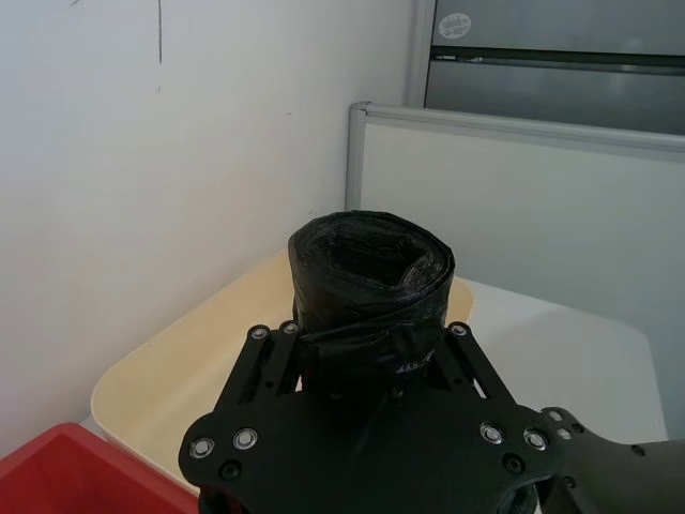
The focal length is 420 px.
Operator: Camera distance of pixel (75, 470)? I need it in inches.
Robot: 12.7 inches
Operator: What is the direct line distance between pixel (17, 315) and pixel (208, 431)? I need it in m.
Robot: 0.306 metres
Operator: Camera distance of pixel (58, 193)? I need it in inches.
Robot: 13.3 inches
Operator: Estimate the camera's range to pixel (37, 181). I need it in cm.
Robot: 32.1 centimetres
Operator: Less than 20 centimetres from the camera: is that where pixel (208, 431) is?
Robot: Yes
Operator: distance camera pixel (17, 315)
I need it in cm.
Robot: 32.8 centimetres
